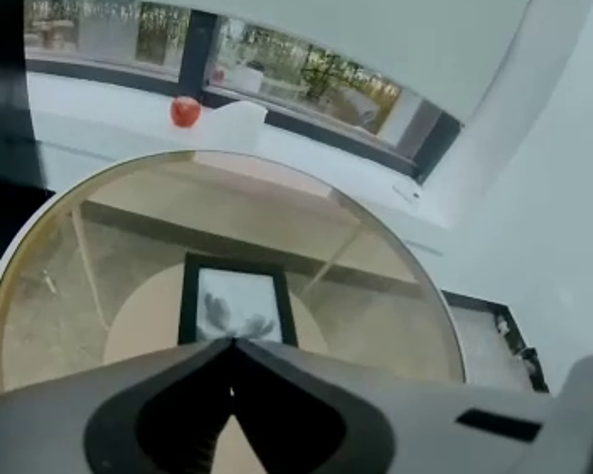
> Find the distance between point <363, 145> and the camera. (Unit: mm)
around 906 millimeters
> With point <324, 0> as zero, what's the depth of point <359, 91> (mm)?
around 395 millimeters
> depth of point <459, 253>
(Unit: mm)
around 936 millimeters
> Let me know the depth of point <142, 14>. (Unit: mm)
around 556 millimeters
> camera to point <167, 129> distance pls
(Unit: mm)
around 544 millimeters
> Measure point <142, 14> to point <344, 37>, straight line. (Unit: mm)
around 659 millimeters
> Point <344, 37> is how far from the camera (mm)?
around 566 millimeters
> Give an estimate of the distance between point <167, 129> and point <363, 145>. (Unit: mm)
around 671 millimeters
